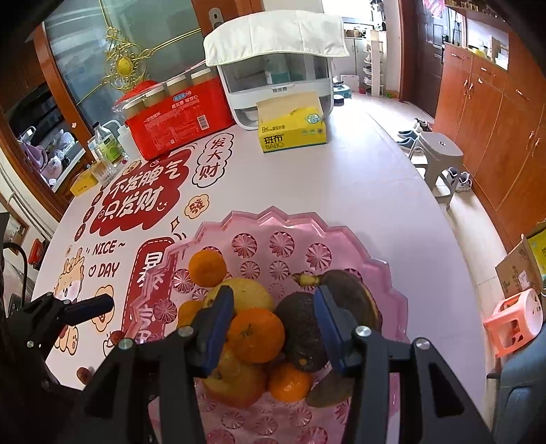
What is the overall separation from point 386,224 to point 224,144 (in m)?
0.402

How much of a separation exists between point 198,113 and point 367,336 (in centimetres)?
58.0

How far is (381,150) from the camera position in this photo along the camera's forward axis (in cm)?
36.9

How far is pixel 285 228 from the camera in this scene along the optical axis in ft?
0.733

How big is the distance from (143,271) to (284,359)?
0.880 ft

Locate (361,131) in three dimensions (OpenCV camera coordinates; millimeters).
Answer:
(203, -212, 423)

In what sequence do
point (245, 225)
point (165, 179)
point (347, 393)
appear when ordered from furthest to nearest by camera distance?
point (165, 179), point (245, 225), point (347, 393)

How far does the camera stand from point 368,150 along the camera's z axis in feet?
1.234

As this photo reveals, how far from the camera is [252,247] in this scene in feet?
0.771

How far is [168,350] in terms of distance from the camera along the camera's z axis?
0.199 ft

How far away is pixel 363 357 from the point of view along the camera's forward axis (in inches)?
2.37

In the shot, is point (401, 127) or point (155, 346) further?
point (401, 127)

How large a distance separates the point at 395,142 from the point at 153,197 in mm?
543

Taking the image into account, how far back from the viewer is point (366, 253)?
6.95 inches

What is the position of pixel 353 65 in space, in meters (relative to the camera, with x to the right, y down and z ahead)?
(1.144, -2.272, 2.244)

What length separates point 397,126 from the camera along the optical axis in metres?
1.733

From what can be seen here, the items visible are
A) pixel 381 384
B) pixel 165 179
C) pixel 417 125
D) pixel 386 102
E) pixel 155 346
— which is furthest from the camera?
pixel 386 102

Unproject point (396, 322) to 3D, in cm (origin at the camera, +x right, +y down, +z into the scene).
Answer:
(10.2, 8.1, 13.7)

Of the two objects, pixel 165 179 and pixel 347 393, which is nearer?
pixel 347 393

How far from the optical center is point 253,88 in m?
0.393

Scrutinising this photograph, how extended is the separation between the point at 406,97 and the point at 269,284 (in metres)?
3.262

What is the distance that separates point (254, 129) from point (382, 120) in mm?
1998
